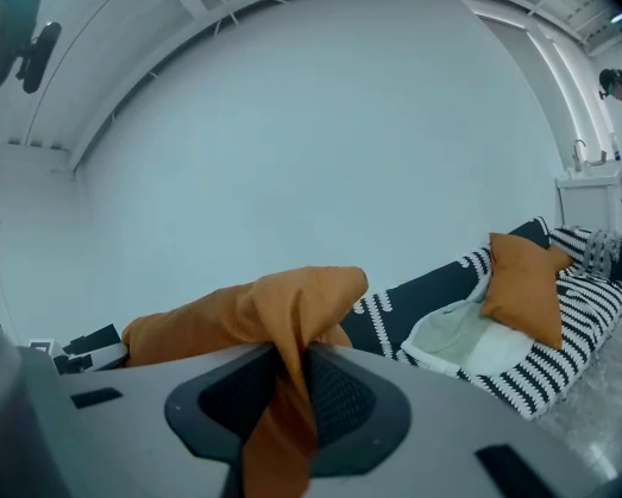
Operator: Could you estimate how far the spot at (x=426, y=339) is from the camera? Use cm.
Robot: 67.7 cm.
Operator: What's the distance from my viewpoint to the spot at (x=188, y=150)? Use cm.
Robot: Roughly 88.8 cm.
Operator: depth from camera for the spot at (x=434, y=225)
Use cm.
Robot: 83.0 cm.
Operator: Could you estimate how far the spot at (x=236, y=138) is from the camera? Use cm.
Robot: Around 85.9 cm.
Operator: The spot at (x=426, y=339) is how far from the spot at (x=282, y=232)? Use cm.
Robot: Around 84.8 cm.
Operator: If I'm looking through this camera, how far away is the spot at (x=282, y=232)? Use cm.
Robot: Roughly 90.9 cm.
Operator: i need the depth for the spot at (x=200, y=239)
Use cm.
Robot: Close to 95.5 cm.
Operator: What's the distance from my viewpoint to the spot at (x=383, y=201)? Use cm.
Robot: Looks like 84.2 cm.
